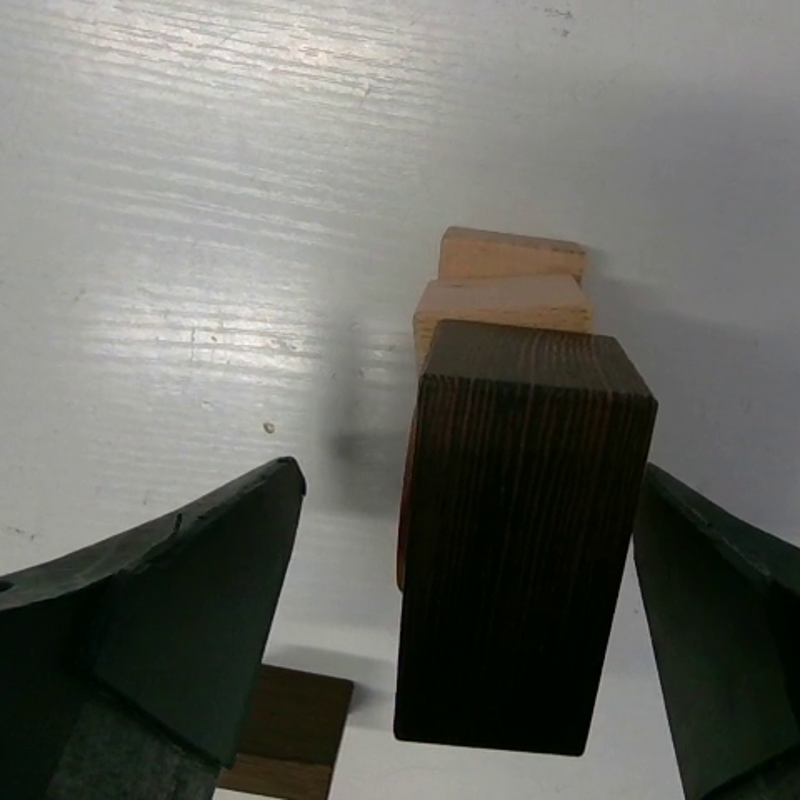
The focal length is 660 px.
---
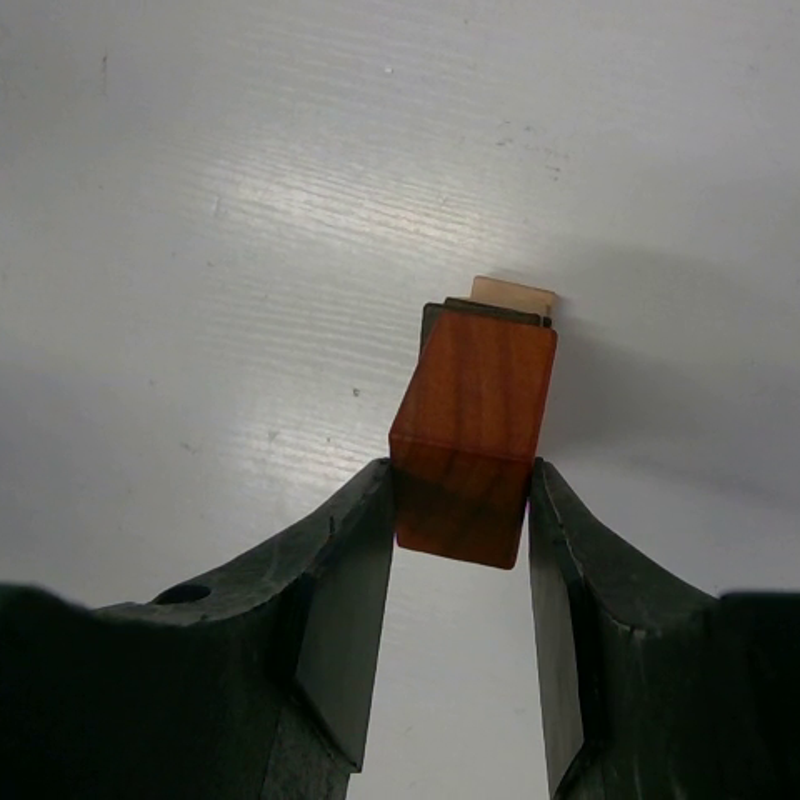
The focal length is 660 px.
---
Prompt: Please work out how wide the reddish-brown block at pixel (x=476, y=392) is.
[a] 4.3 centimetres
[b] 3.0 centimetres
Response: [b]

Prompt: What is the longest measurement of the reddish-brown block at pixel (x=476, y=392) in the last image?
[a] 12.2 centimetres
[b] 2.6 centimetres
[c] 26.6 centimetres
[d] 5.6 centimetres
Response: [d]

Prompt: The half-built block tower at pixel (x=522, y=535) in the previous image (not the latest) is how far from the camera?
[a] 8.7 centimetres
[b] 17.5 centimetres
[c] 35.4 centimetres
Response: [a]

